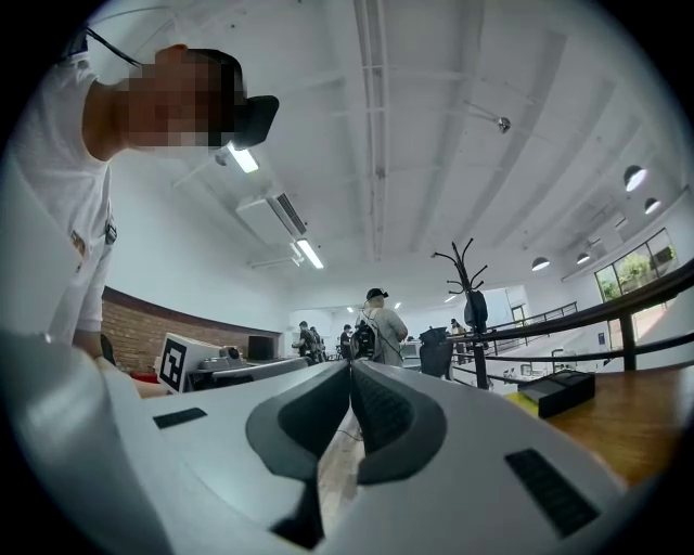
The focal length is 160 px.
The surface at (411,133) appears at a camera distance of 2.01 metres.
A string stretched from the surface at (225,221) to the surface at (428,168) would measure 4.20 metres.
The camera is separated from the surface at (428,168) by 2.58 metres.
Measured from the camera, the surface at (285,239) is 3.01 metres away.
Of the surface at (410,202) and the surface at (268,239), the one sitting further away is the surface at (410,202).
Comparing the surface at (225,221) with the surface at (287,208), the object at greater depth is the surface at (225,221).
